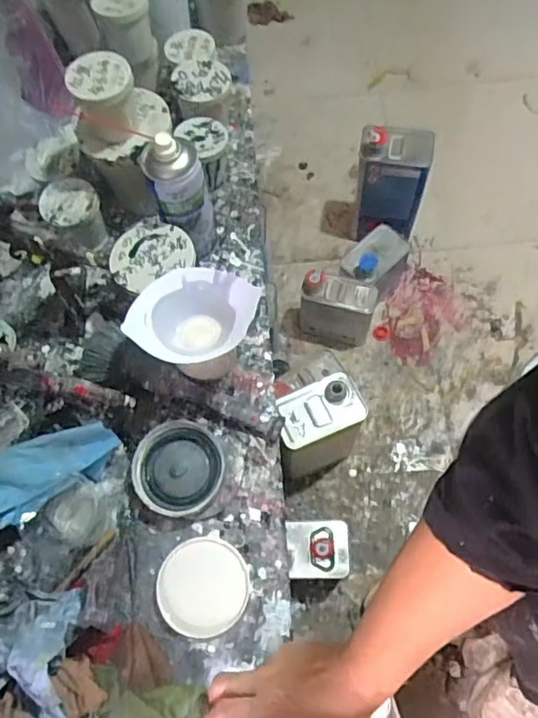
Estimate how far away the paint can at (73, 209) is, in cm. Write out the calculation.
Endpoints: (76, 178), (76, 245)
Real size ≈ 8.7 cm
Apparent size = 245 - 178 = 67 px
Focal length ≈ 560 px
Depth = focal length · real size / apparent size = 560 · 8.7 / 67 = 72.7 cm
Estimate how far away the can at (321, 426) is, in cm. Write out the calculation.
Endpoints: (280, 450), (367, 410)
Real size ≈ 20.0 cm
Apparent size = √((367 - 280)² + (450 - 410)²) = 96 px
Depth = focal length · real size / apparent size = 560 · 20.0 / 96 = 116.7 cm
